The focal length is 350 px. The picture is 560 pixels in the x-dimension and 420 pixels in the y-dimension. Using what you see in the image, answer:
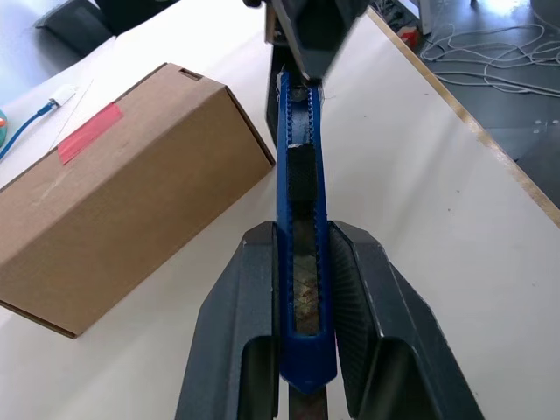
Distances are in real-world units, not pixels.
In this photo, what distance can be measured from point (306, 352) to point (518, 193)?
0.113 metres

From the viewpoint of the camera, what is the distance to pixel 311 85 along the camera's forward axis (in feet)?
0.399

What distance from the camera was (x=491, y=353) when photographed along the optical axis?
10.6 cm

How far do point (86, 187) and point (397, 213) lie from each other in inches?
5.86

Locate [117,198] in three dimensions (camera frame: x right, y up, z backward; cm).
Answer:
(-8.0, 0.6, -17.0)

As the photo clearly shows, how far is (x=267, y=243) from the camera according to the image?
77 millimetres

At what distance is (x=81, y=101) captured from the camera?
1.751ft

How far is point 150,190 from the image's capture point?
177 mm

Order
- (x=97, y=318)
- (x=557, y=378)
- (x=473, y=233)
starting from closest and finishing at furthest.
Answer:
(x=557, y=378) → (x=473, y=233) → (x=97, y=318)

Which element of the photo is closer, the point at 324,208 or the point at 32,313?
the point at 324,208

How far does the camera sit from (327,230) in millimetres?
93

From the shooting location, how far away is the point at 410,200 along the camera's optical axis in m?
0.156

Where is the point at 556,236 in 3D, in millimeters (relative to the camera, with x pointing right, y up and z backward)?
(97, -9, -119)

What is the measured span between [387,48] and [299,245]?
21.5 cm

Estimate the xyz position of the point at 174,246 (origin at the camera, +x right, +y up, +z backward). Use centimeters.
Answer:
(-5.9, -2.0, -19.4)

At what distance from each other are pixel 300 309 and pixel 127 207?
12.5cm

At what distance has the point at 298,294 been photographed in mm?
84

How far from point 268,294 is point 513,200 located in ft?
0.391

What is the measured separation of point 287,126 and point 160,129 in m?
0.086

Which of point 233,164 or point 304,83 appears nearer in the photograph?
point 304,83

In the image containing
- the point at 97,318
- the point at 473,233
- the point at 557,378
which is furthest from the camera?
the point at 97,318

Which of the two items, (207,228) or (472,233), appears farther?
(207,228)

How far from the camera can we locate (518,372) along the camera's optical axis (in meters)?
0.100
